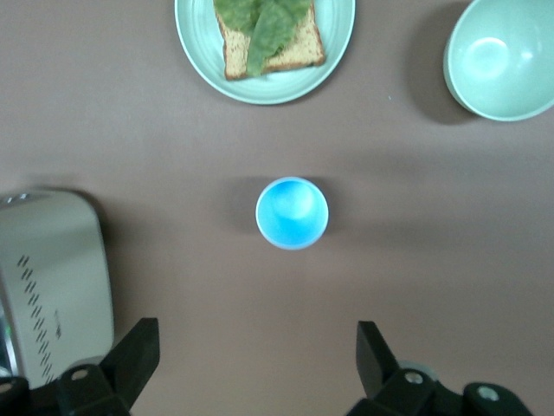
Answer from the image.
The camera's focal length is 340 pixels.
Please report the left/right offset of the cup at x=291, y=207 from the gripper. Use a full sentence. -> Compared with the fingertips, the cup at x=291, y=207 sits off to the side by 1.0 inches right.
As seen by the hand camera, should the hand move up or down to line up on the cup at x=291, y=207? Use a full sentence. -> To be aimed dead at the cup at x=291, y=207, I should move in my camera view up.
